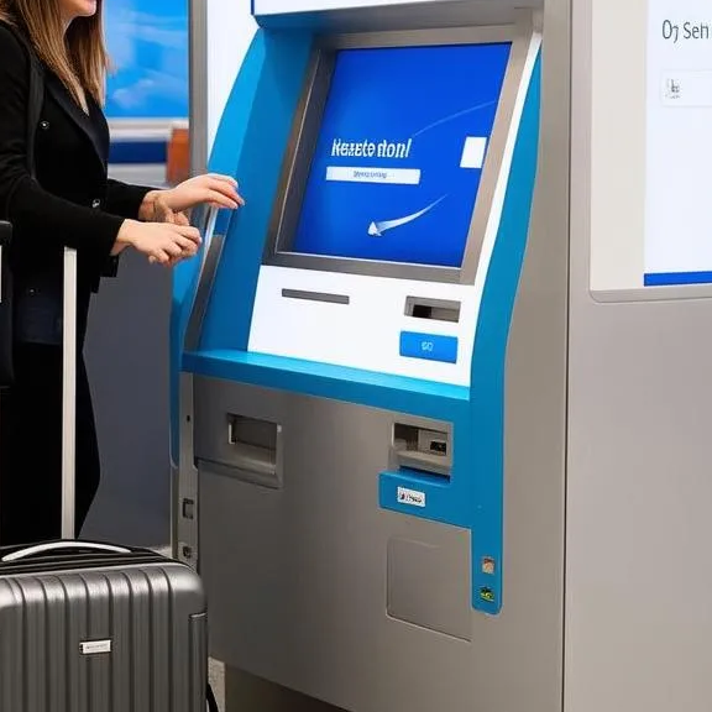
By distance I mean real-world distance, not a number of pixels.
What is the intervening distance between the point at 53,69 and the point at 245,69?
1.06ft

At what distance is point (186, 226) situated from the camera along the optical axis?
10.2 feet

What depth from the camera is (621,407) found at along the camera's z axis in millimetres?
2639

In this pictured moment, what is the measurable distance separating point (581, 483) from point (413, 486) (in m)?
0.35

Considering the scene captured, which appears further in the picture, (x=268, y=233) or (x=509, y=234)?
(x=268, y=233)

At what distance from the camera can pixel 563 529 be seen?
8.59ft

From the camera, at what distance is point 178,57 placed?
12114mm

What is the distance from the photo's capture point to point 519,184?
266cm

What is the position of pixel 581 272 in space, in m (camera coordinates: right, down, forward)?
(0.29, -0.11, 2.58)

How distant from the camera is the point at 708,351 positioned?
269cm

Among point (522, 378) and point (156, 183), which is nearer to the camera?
point (522, 378)

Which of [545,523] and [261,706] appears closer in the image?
[545,523]

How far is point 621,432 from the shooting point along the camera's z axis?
2643 mm

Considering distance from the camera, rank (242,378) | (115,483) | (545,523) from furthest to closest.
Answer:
(115,483) > (242,378) > (545,523)

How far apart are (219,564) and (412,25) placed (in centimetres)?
98

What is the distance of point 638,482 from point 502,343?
0.87ft

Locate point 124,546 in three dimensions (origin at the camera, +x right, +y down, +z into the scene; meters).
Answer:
(-0.35, 0.29, 3.00)

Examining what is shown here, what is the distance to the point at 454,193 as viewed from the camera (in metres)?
2.92

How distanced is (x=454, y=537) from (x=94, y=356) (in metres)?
2.60

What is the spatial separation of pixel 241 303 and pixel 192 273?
12cm

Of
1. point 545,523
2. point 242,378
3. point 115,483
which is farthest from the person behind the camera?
point 115,483

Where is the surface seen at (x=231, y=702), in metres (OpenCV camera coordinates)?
(-0.23, 0.63, 3.62)

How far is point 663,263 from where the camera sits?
2653mm
